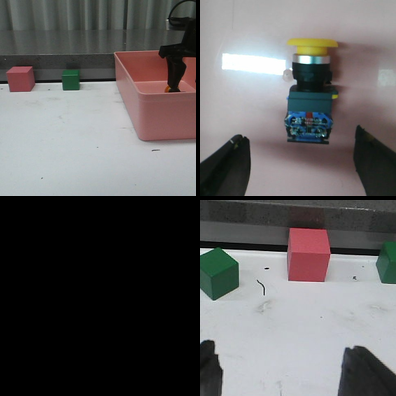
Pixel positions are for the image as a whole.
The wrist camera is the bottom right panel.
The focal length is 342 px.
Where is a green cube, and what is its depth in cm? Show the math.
Location: (215, 273)
Opposite edges: (206, 252), (227, 293)
Apparent size = √((227 − 206)² + (293 − 252)²) = 46 px
True size ≈ 6.6 cm
Distance from the camera = focal length × true size ÷ apparent size = 342 × 6.6 ÷ 46 = 49.1 cm
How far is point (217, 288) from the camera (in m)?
0.491
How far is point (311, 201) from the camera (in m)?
0.541
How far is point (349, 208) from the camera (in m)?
0.537
